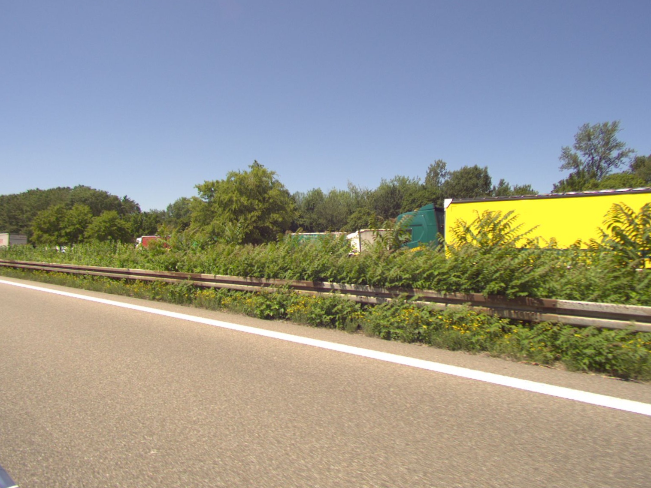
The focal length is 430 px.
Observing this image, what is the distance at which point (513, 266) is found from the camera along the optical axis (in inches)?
241

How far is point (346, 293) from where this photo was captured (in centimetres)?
782

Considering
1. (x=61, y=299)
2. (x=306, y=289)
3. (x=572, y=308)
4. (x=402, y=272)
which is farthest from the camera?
(x=61, y=299)

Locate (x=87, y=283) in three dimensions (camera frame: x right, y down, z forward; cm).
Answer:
(-843, 135, 1493)

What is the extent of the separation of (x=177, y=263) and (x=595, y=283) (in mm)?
10277

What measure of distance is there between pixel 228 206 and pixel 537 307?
40.5 metres

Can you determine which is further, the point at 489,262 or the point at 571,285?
the point at 489,262

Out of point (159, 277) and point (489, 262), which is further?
point (159, 277)

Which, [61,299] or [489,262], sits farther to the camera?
[61,299]

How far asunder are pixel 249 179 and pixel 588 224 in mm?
35428

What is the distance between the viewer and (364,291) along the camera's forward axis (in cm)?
765

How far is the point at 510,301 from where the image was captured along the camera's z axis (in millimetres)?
5997

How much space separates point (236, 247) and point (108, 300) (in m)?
3.63

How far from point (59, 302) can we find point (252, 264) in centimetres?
554

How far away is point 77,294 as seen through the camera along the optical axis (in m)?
12.8

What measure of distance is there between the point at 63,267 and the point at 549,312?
17.2 m

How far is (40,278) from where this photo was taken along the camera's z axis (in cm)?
1779

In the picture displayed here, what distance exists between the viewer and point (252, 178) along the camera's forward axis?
4635cm

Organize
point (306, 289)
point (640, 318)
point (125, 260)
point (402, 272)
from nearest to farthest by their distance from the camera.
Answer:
1. point (640, 318)
2. point (402, 272)
3. point (306, 289)
4. point (125, 260)

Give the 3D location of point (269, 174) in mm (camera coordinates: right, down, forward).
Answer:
(-5967, -7237, 45473)

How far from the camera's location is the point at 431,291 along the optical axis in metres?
6.74

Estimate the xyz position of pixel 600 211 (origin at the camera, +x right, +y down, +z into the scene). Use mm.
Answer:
(10066, -1155, 15959)

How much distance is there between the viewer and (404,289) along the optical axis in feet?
23.2
